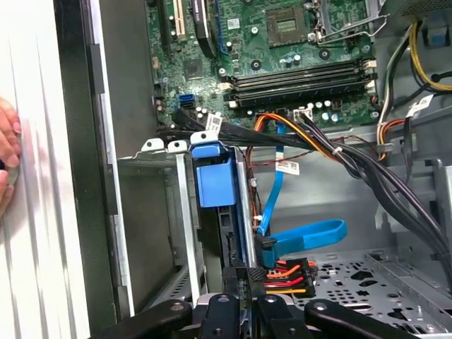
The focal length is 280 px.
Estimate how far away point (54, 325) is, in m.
0.364
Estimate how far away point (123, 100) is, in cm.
24.0
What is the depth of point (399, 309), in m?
0.202
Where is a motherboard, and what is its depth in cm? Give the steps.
Pixel: (282, 42)
Edge pixels: (151, 63), (375, 63)
Apparent size = 375 - 151 = 224 px
Actual size ~ 24.4 cm
Distance from the camera = focal length * actual size / apparent size = 280 * 24.4 / 224 = 30.5 cm
